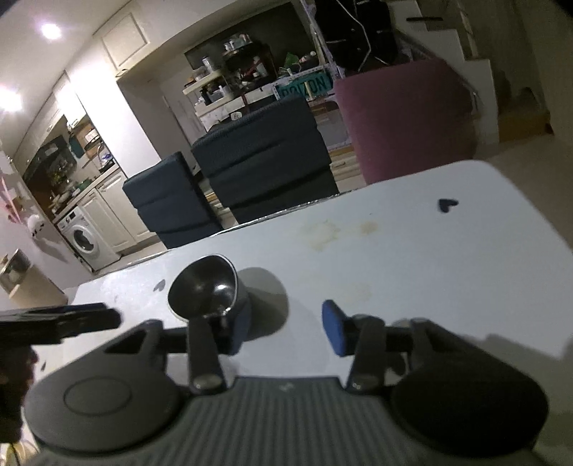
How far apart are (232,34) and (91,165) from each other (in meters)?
2.128

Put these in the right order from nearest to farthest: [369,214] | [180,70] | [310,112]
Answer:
[369,214], [310,112], [180,70]

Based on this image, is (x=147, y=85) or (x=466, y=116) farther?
(x=147, y=85)

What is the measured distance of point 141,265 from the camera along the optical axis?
1.603ft

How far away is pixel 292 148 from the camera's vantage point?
0.753 meters

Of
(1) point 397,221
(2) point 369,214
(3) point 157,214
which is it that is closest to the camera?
(1) point 397,221

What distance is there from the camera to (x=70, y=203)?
220.2cm

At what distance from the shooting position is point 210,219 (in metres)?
0.847

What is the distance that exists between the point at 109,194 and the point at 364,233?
2.574m

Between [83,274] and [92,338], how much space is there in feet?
3.451

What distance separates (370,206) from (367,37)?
1.479 meters

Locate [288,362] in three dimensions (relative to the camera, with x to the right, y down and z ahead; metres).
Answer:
(0.002, 0.101, 0.214)

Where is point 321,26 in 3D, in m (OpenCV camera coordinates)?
(0.205, -1.284, 1.165)

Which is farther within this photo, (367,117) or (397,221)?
(367,117)

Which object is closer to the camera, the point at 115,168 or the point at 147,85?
the point at 147,85

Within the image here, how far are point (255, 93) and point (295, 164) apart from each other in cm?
115.0

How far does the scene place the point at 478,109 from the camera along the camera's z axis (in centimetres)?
138.2

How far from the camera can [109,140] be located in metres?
1.740

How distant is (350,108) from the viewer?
129.2cm

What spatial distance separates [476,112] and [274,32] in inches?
63.12

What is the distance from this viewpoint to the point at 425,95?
1224 mm

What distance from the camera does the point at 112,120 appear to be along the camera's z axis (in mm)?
1628

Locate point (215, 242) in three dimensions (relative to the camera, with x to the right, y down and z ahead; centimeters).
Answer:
(-11.6, -0.4, 42.2)
